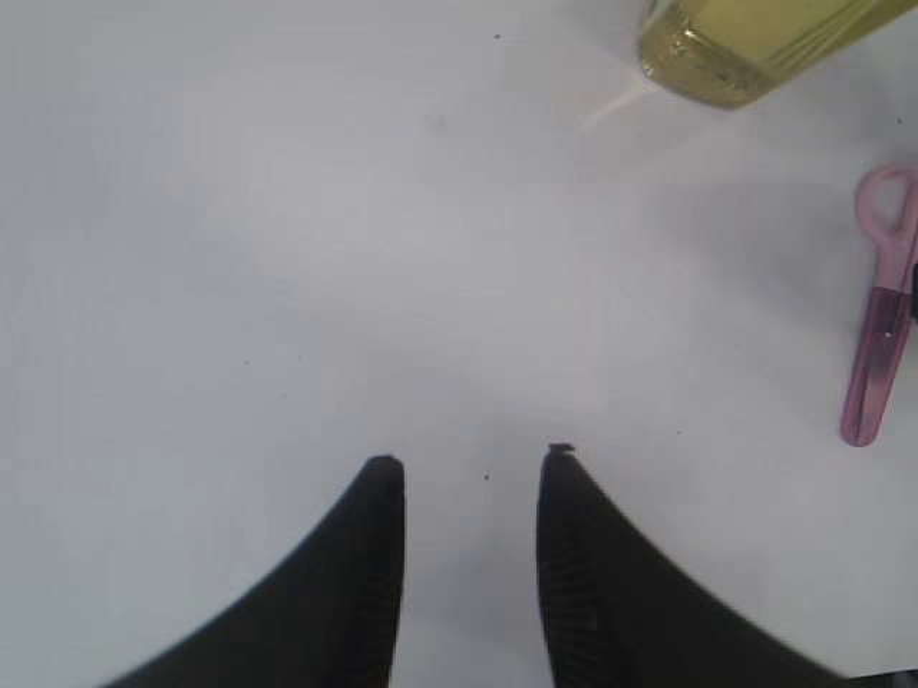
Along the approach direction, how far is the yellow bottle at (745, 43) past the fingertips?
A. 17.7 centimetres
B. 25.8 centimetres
A. 17.7 centimetres
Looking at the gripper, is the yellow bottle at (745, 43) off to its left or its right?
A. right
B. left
A. right
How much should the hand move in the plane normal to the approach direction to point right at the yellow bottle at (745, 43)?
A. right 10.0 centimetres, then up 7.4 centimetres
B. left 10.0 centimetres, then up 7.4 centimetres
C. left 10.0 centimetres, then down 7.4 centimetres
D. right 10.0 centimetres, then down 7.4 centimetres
A. right 10.0 centimetres, then up 7.4 centimetres
